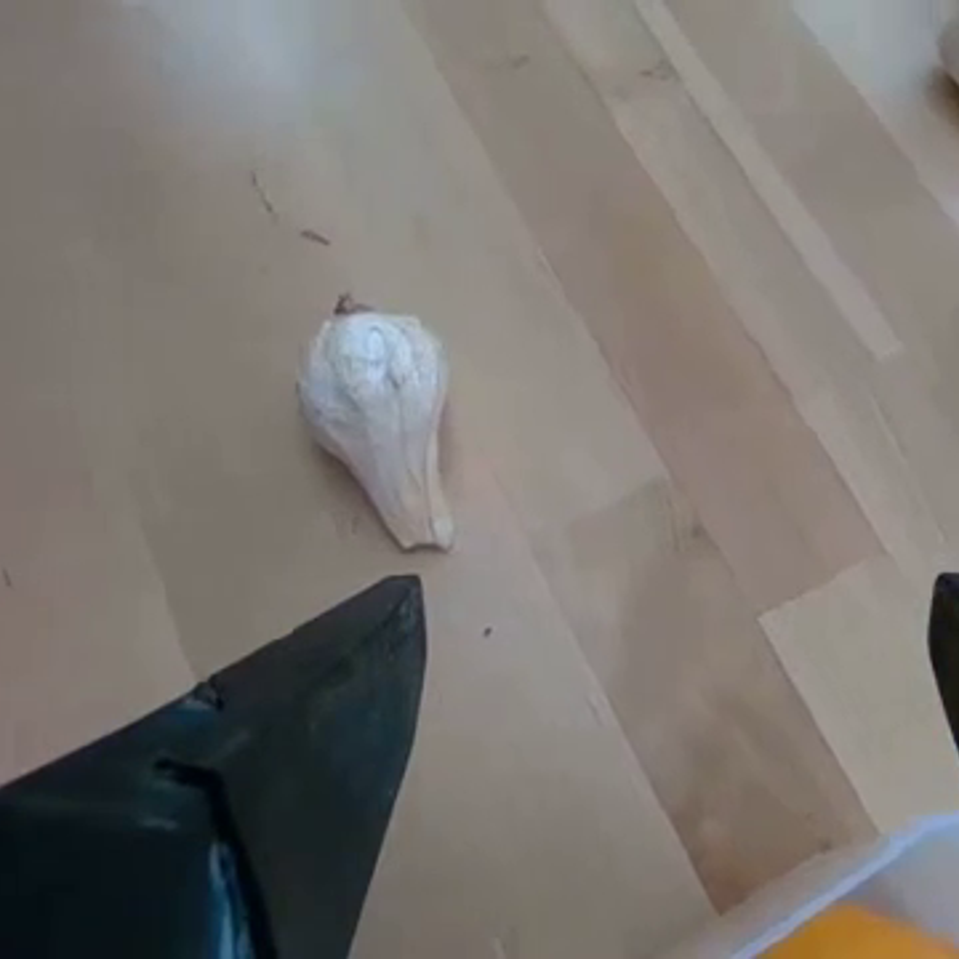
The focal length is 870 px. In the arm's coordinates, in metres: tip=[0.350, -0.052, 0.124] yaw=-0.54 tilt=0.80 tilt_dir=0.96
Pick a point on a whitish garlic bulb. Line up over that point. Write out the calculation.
Whitish garlic bulb: pixel (374, 374)
Going straight down, the gripper lands at: (591, 759)
Gap right in the picture ~ -0.060 m
Gap up in the picture ~ 0.088 m
Picture right, in the arm's axes = (cos(yaw), sin(yaw)) = (cos(-0.54), sin(-0.54)) = (0.858, -0.514)
Picture up, in the arm's axes = (-sin(yaw), cos(yaw)) = (0.514, 0.858)
Move = gap right * picture right + gap up * picture up = -0.060 * (0.858, -0.514) + 0.088 * (0.514, 0.858) = (-0.006, 0.106) m
Target = tip + move = (0.350, -0.052) + (-0.006, 0.106) = (0.344, 0.054) m
Distance to move = sqrt((-0.006)**2 + 0.106**2) = 0.106 m
Lined up before moving (within 0.02 m)? 0.106 >= 0.02, so no
